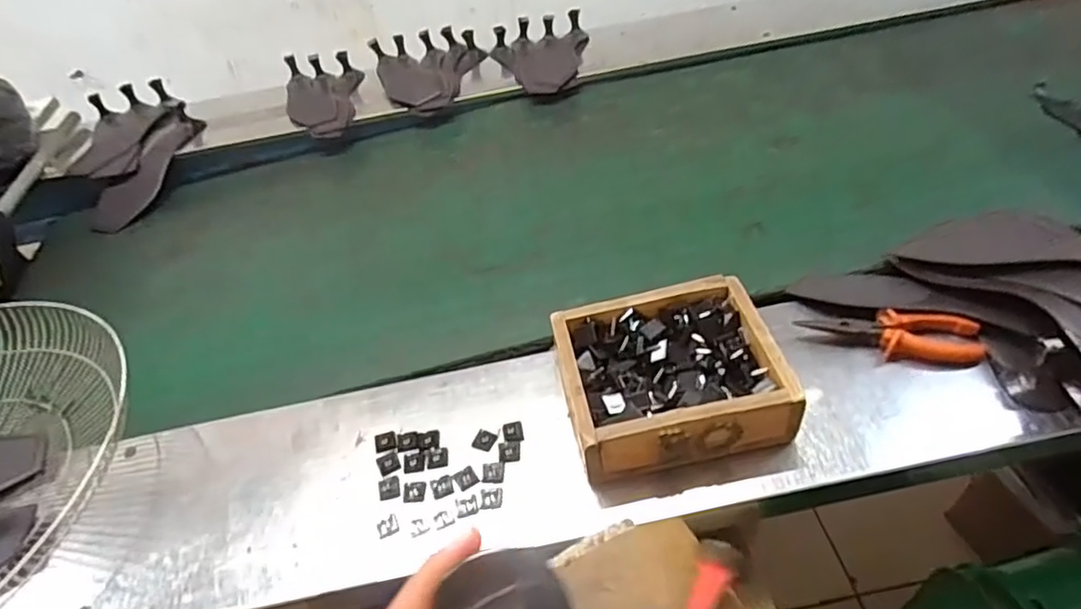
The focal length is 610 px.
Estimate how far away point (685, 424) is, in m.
0.500
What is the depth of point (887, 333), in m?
0.545
